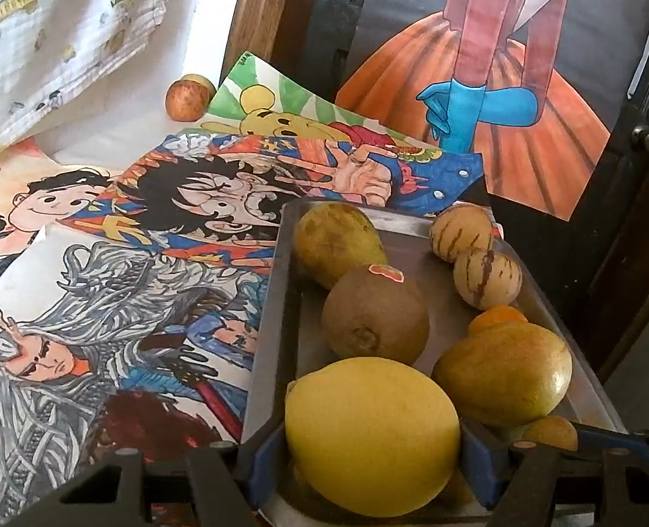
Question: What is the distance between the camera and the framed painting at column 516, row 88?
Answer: Its depth is about 79.5 cm.

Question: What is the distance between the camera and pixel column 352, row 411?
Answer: Its depth is about 12.1 cm.

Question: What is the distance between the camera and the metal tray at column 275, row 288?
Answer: Its depth is about 24.8 cm.

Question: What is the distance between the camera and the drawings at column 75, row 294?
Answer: Its depth is about 21.3 cm.

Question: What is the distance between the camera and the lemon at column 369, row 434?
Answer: Its depth is about 11.6 cm.

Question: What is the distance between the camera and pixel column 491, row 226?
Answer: Its depth is about 32.9 cm.

